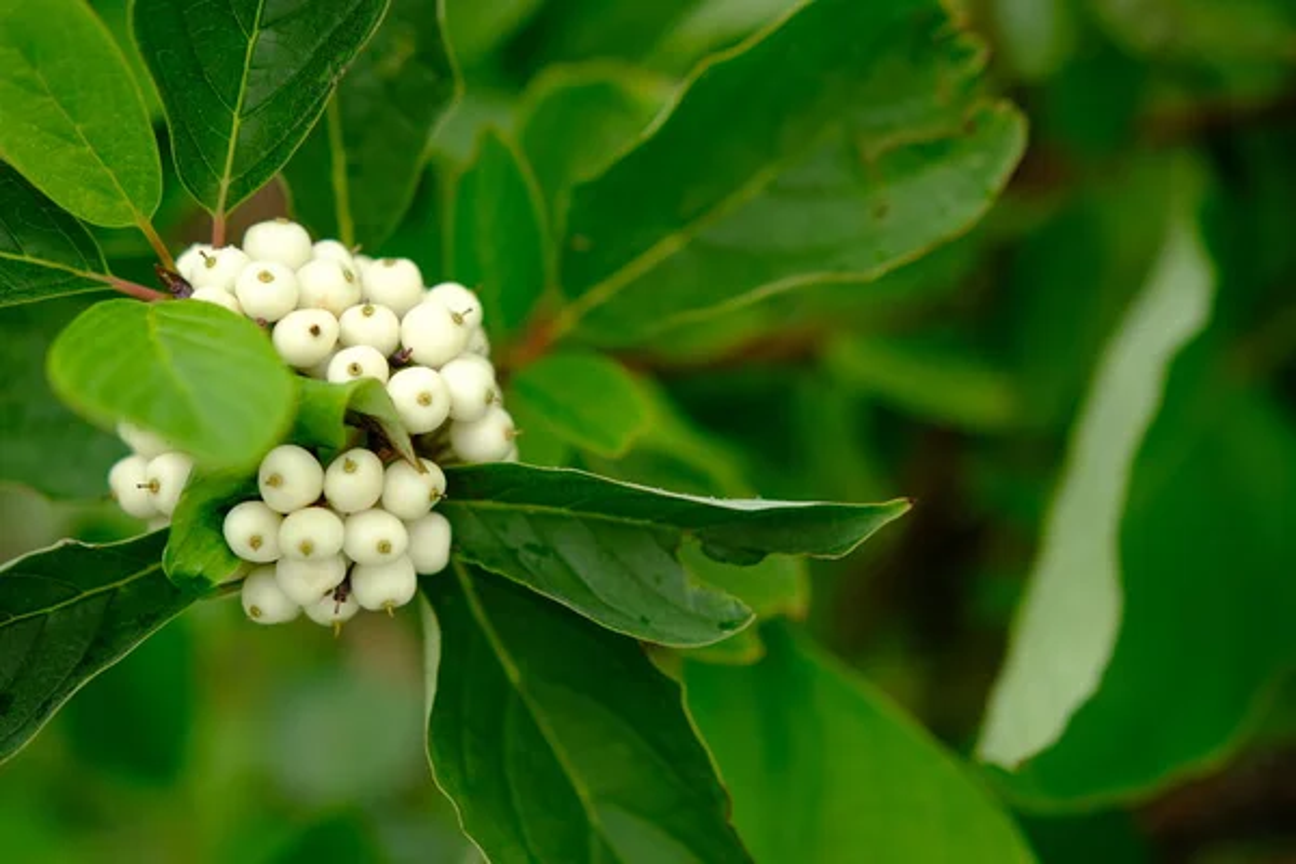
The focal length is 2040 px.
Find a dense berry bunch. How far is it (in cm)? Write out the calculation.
Pixel: (361, 484)
Opposite edges: (322, 623), (357, 255)
Size in the image = √((357 − 322)² + (623 − 255)²) = 370 px
Physical size ≈ 4.6 cm
Distance = focal length × physical size ÷ size in the image = 2040 × 4.6 ÷ 370 = 25.4 cm
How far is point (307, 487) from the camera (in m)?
0.246
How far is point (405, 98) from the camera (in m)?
0.297
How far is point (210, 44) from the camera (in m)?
0.256
